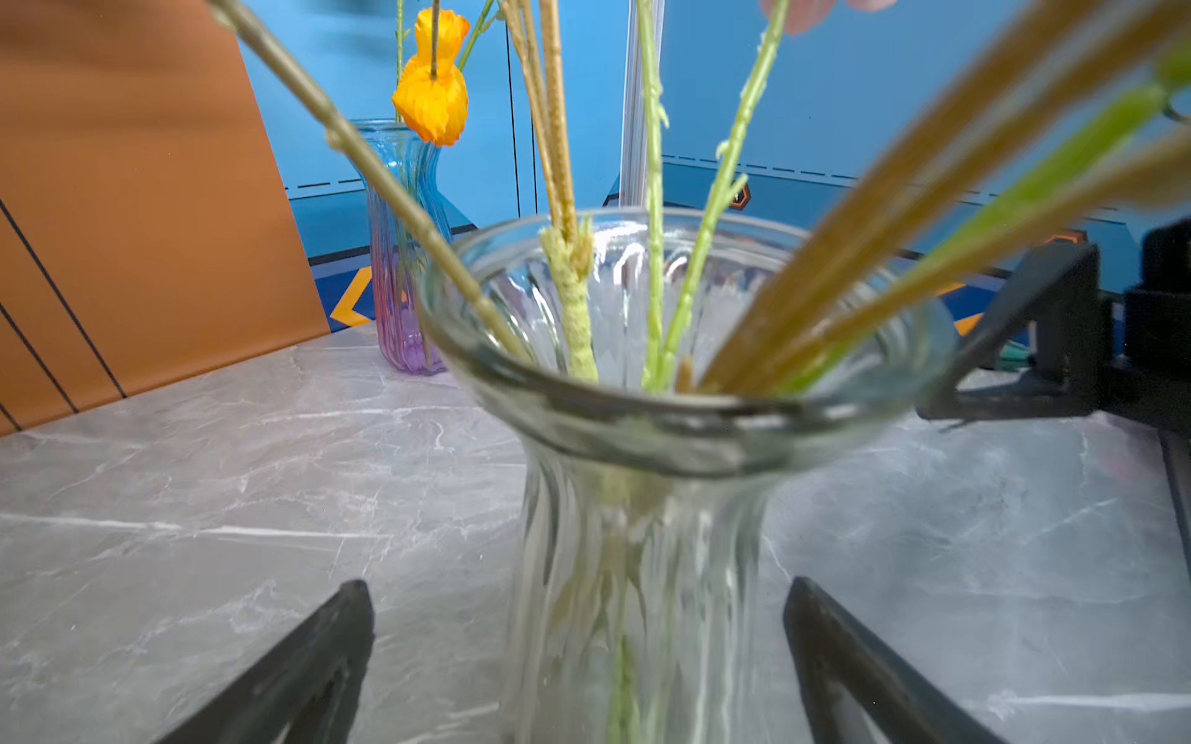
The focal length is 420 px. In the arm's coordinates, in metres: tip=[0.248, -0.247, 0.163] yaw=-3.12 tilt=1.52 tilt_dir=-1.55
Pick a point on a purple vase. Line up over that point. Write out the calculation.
Purple vase: at (407, 156)
Where the gripper would land: below the image
Offset right in the image ≈ -0.144 m
Offset up in the image ≈ 0.334 m
Image right, in the arm's axes = (cos(yaw), sin(yaw)) = (cos(-3.12), sin(-3.12)) = (-1.000, -0.022)
Image up, in the arm's axes = (-sin(yaw), cos(yaw)) = (0.022, -1.000)
Move = offset right × image right + offset up × image up = -0.144 × (-1.000, -0.022) + 0.334 × (0.022, -1.000) = (0.151, -0.331) m
Target = tip + move = (0.248, -0.247) + (0.151, -0.331) = (0.399, -0.578) m
Distance to move = √(0.151² + (-0.331)²) = 0.364 m
Lined up already (within 0.02 m)? 0.364 ≥ 0.02, so no
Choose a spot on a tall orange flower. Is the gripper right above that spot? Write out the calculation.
Tall orange flower: at (428, 99)
Where the gripper would land: below the image
Offset right in the image ≈ -0.091 m
Offset up in the image ≈ 0.238 m
Image right, in the arm's axes = (cos(yaw), sin(yaw)) = (cos(-3.12), sin(-3.12)) = (-1.000, -0.022)
Image up, in the arm's axes = (-sin(yaw), cos(yaw)) = (0.022, -1.000)
Move = offset right × image right + offset up × image up = -0.091 × (-1.000, -0.022) + 0.238 × (0.022, -1.000) = (0.096, -0.236) m
Target = tip + move = (0.248, -0.247) + (0.096, -0.236) = (0.344, -0.483) m
Distance to move = √(0.096² + (-0.236)²) = 0.255 m
Lined up (within 0.02 m)? 0.255 ≥ 0.02, so no
